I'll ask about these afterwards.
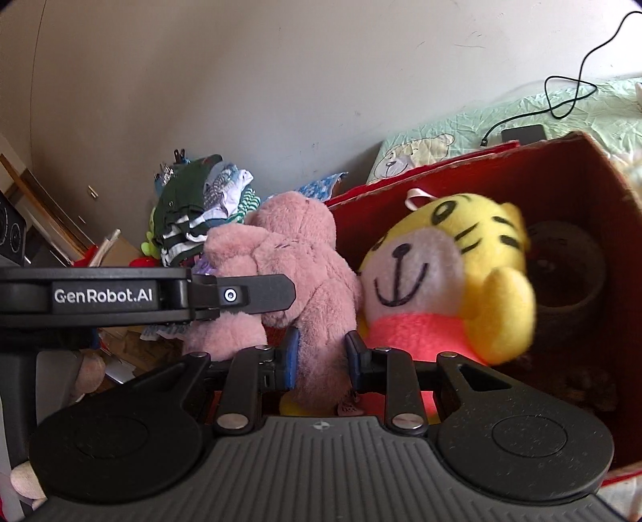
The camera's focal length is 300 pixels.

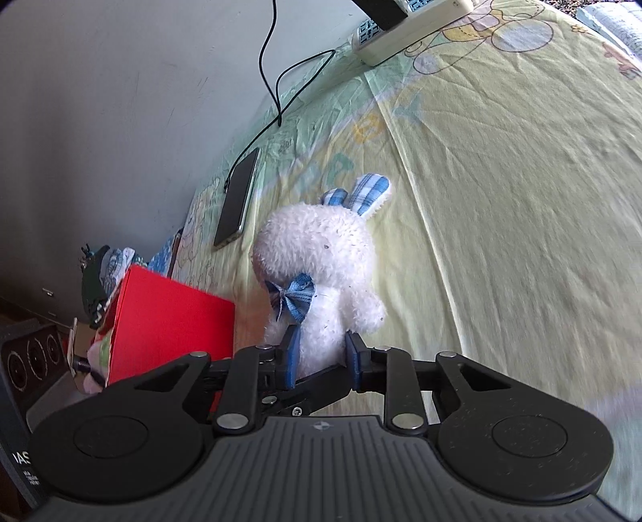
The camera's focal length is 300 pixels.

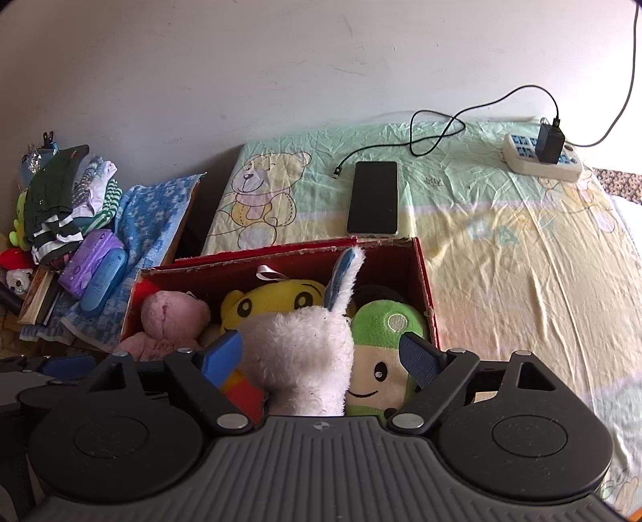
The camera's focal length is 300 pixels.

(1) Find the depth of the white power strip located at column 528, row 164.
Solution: 41.5 cm
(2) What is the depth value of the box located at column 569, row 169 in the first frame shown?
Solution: 14.1 cm
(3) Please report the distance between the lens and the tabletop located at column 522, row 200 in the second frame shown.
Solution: 14.2 cm
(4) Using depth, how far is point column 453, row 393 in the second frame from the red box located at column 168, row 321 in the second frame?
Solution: 26.6 cm
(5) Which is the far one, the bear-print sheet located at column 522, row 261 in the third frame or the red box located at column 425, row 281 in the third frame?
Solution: the bear-print sheet
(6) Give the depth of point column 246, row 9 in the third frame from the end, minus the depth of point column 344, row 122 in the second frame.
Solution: 14.0 cm
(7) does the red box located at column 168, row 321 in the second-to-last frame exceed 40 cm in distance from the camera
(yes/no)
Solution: no
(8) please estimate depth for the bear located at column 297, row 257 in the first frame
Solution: 14.9 cm
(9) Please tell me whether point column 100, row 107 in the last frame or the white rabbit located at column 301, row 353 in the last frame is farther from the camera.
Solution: point column 100, row 107 in the last frame
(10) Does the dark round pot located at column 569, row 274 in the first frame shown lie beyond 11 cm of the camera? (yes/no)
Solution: yes
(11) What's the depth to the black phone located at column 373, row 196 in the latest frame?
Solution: 44.7 cm
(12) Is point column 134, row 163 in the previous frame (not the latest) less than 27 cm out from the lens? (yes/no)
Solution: no
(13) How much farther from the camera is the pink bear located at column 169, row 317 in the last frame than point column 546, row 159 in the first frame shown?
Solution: 9.6 cm
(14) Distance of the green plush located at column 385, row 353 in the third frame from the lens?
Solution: 19.5 cm
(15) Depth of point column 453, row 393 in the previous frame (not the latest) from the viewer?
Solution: 6.8 cm
